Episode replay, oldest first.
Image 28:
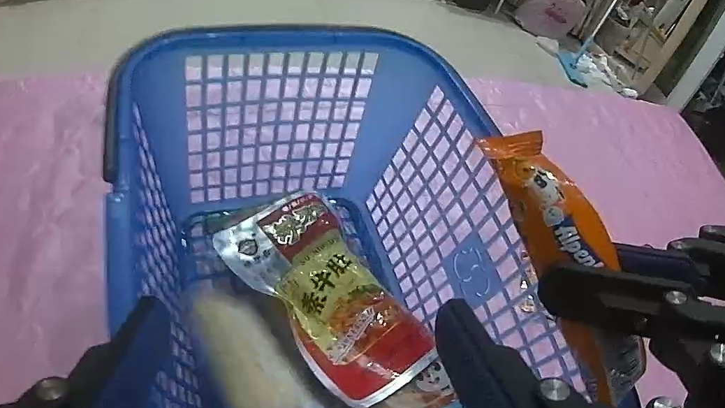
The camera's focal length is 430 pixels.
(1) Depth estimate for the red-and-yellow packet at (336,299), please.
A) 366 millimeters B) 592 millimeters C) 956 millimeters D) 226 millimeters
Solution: D)
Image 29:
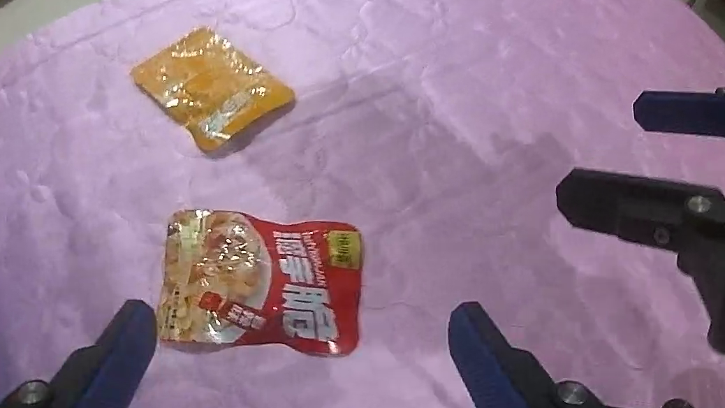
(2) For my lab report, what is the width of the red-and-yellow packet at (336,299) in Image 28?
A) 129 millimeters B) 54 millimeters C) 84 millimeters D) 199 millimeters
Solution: B)
